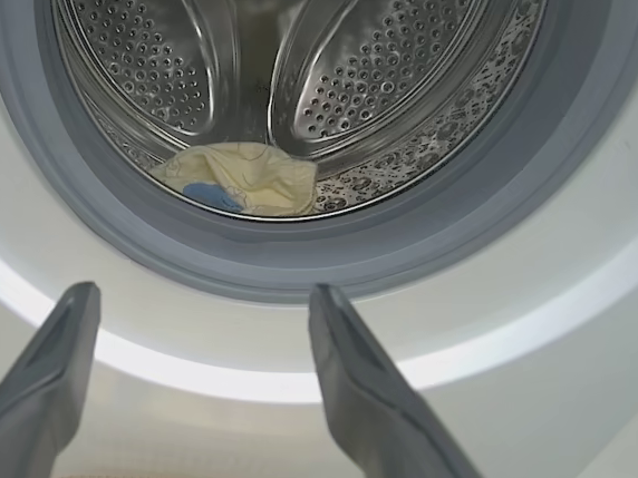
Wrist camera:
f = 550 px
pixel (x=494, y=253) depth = 37.6 centimetres.
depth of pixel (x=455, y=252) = 36.9 centimetres.
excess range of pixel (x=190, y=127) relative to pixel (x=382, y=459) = 60.3 centimetres.
